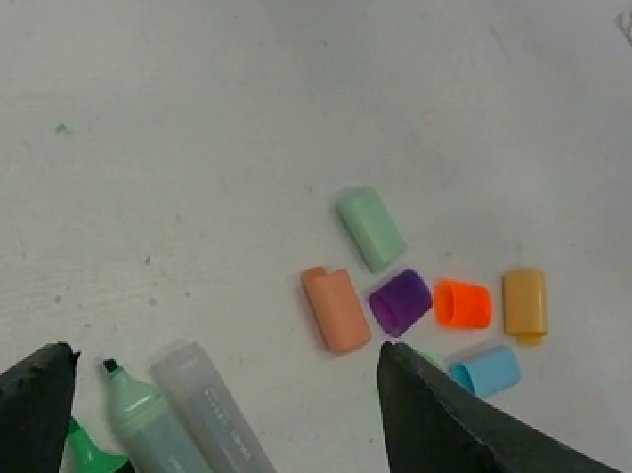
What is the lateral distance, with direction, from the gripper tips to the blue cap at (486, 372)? Approximately 0.125 metres right.
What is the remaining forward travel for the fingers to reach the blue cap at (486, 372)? 0.119 metres.
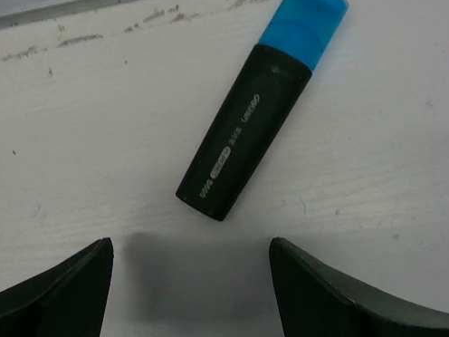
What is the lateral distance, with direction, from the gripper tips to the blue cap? Approximately 0.048 metres right.
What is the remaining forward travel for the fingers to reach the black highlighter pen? 0.044 metres.
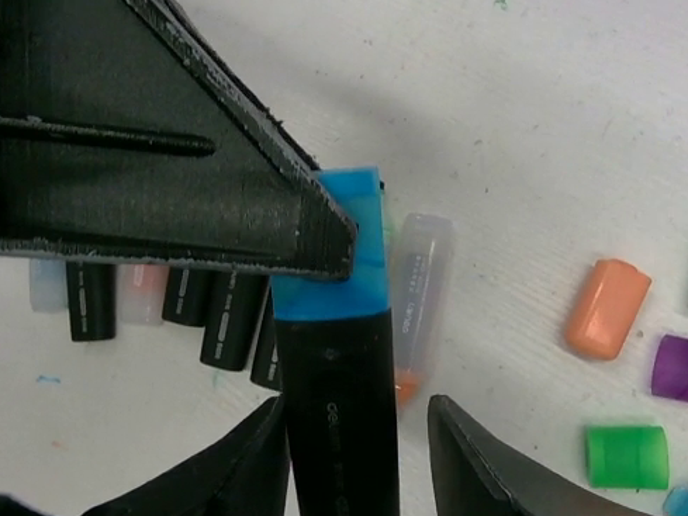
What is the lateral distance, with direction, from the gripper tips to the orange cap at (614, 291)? Approximately 0.106 metres right.
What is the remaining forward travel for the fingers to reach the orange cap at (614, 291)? 0.074 metres.
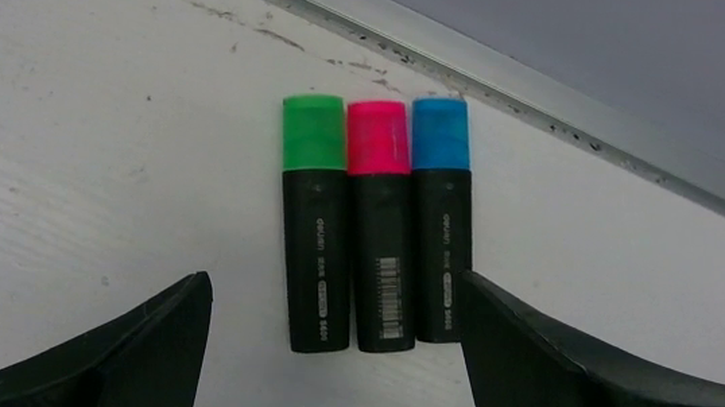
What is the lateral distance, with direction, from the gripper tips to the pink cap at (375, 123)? Approximately 0.018 metres right.
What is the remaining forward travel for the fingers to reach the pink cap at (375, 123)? 0.085 metres.
